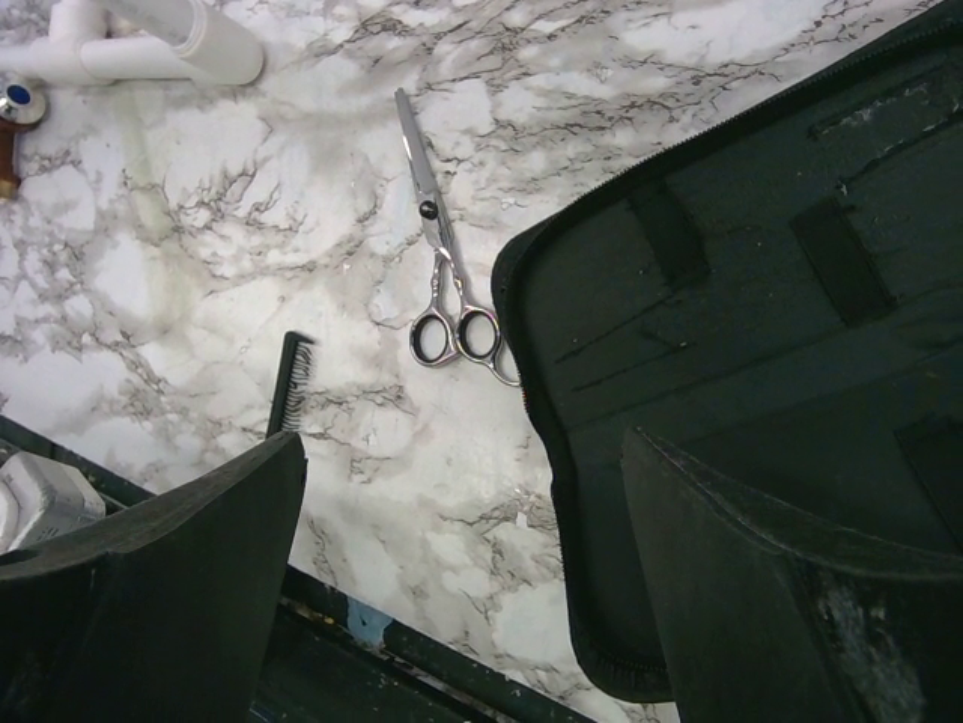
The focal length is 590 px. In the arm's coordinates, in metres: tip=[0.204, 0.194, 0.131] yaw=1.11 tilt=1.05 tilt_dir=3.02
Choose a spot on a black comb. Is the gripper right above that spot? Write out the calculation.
Black comb: at (295, 368)
Spot straight below the gripper: (604, 430)
Offset right in the image ~ -0.184 m
Offset up in the image ~ 0.036 m
Image right, in the arm's axes = (cos(yaw), sin(yaw)) = (cos(1.11), sin(1.11)) = (0.445, 0.896)
Image up, in the arm's axes = (-sin(yaw), cos(yaw)) = (-0.896, 0.445)
Move = offset right * image right + offset up * image up = -0.184 * (0.445, 0.896) + 0.036 * (-0.896, 0.445) = (-0.114, -0.149) m
Goal = tip + move = (0.204, 0.194) + (-0.114, -0.149) = (0.090, 0.045) m
Distance to move = sqrt((-0.114)**2 + (-0.149)**2) = 0.188 m
Lined up (within 0.02 m)? 0.188 >= 0.02, so no
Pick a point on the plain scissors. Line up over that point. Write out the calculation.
Plain scissors: at (437, 222)
Spot straight below the gripper: (604, 430)
Offset right in the image ~ -0.081 m
Offset up in the image ~ 0.103 m
Image right, in the arm's axes = (cos(yaw), sin(yaw)) = (cos(1.11), sin(1.11)) = (0.445, 0.896)
Image up, in the arm's axes = (-sin(yaw), cos(yaw)) = (-0.896, 0.445)
Move = offset right * image right + offset up * image up = -0.081 * (0.445, 0.896) + 0.103 * (-0.896, 0.445) = (-0.128, -0.027) m
Goal = tip + move = (0.204, 0.194) + (-0.128, -0.027) = (0.076, 0.167) m
Distance to move = sqrt((-0.128)**2 + (-0.027)**2) = 0.131 m
Lined up before the move (within 0.02 m)? 0.131 >= 0.02, so no
